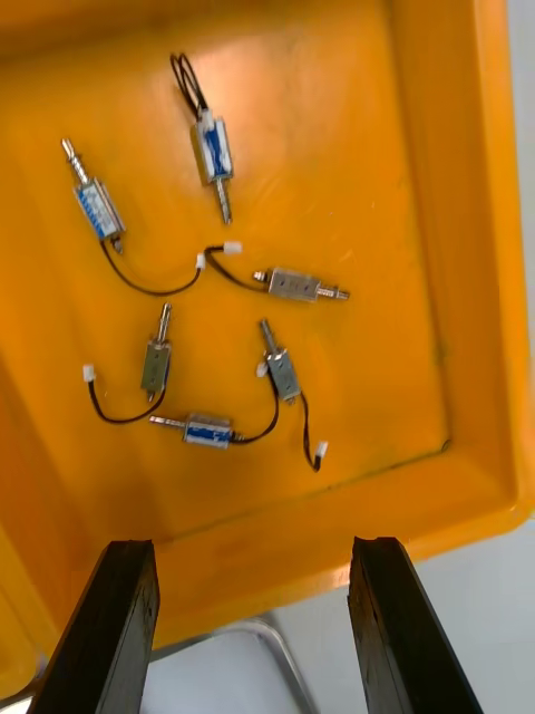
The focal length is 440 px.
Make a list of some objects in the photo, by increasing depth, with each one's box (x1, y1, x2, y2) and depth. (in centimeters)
small metal solenoid: [61, 138, 126, 253]; 22.9 cm
small metal solenoid: [192, 109, 233, 224]; 23.0 cm
orange plastic bin: [0, 0, 533, 696]; 25.7 cm
small metal solenoid: [253, 268, 350, 302]; 25.8 cm
small metal solenoid: [140, 303, 172, 402]; 25.8 cm
small metal solenoid: [260, 319, 301, 404]; 27.1 cm
small metal solenoid: [149, 414, 233, 450]; 27.4 cm

